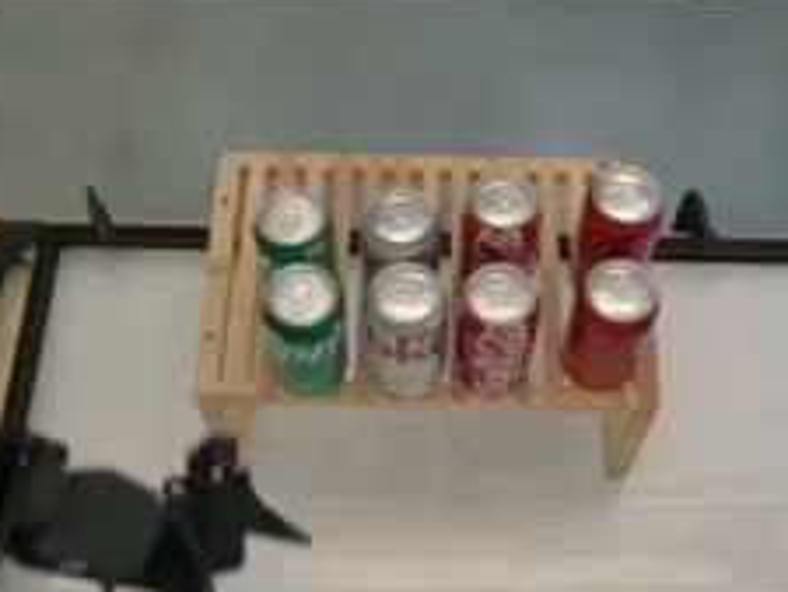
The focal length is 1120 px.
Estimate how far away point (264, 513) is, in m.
0.81
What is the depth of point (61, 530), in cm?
64.1
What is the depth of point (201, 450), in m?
0.80
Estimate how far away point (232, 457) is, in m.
0.79
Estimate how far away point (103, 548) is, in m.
0.65
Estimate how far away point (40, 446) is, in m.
0.70
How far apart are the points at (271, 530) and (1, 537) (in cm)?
20.8
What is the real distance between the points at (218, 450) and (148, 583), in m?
0.11
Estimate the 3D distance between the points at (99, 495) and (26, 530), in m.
0.06
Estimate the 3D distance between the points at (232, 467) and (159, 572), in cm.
9.6
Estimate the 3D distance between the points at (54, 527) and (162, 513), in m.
0.11
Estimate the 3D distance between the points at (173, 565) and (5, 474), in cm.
11.9
